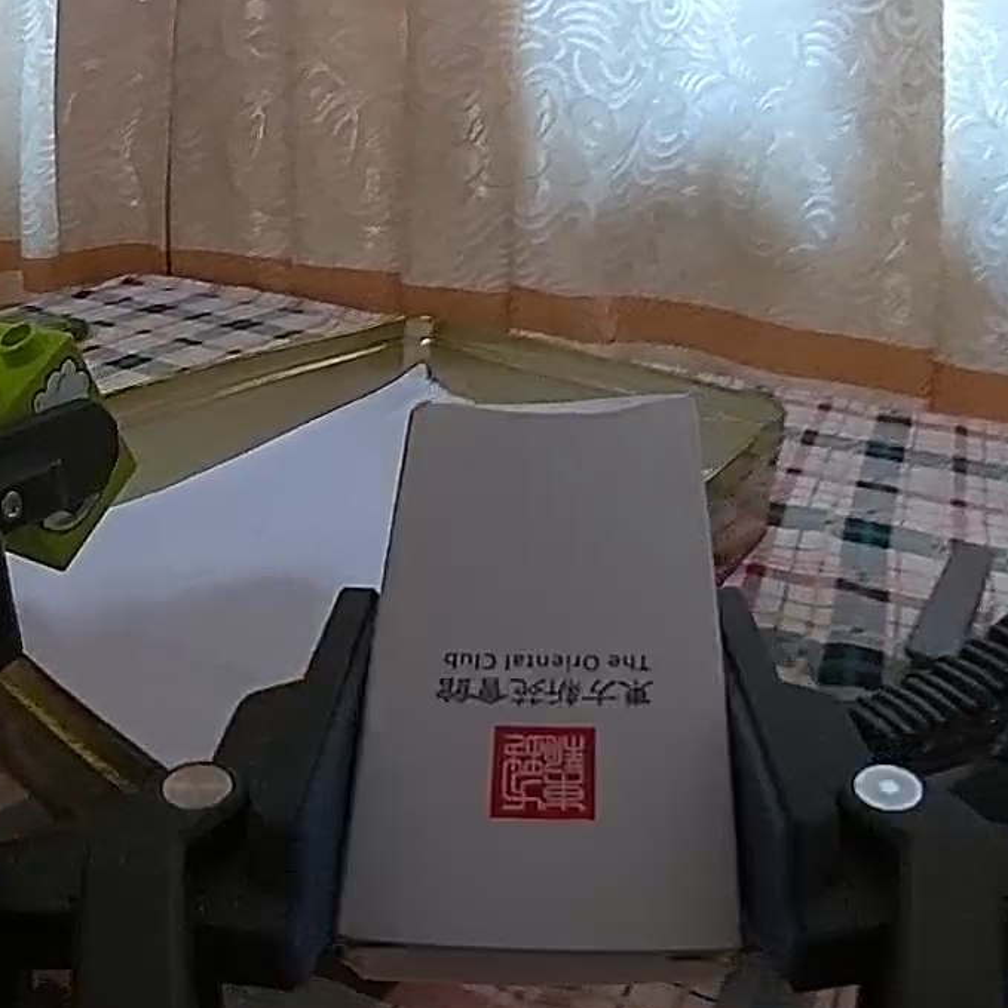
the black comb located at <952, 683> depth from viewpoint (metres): 0.185
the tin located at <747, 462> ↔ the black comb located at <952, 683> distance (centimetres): 15.0
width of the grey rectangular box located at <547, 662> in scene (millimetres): 40
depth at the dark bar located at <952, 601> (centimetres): 26.6
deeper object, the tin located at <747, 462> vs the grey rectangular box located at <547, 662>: tin
